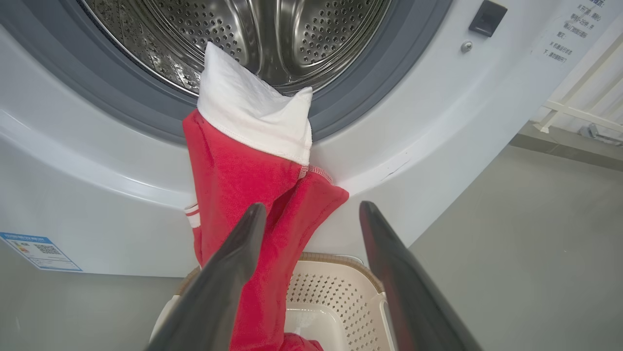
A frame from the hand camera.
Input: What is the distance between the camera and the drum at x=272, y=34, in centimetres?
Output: 49.1 cm
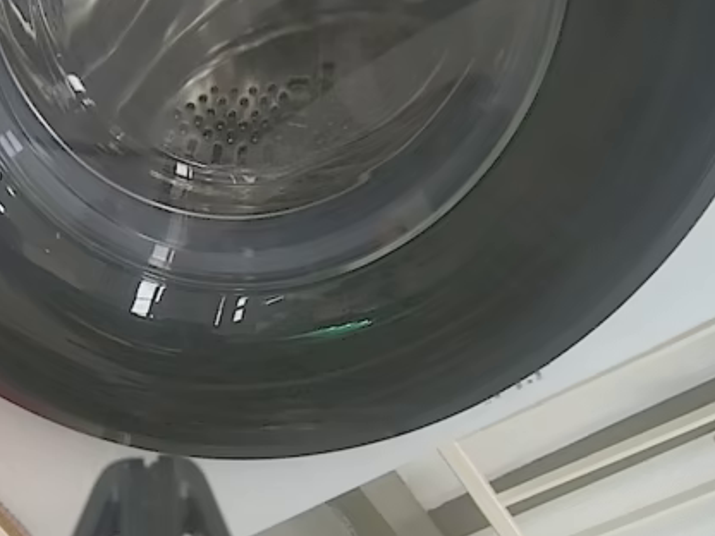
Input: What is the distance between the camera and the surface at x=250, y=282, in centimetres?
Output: 50.7 cm
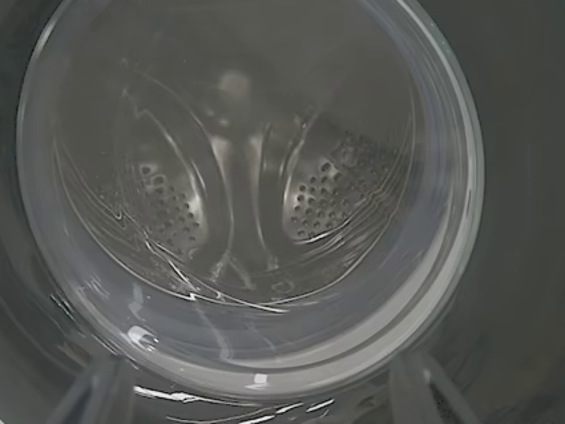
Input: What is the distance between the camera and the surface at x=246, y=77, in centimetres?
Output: 47.7 cm
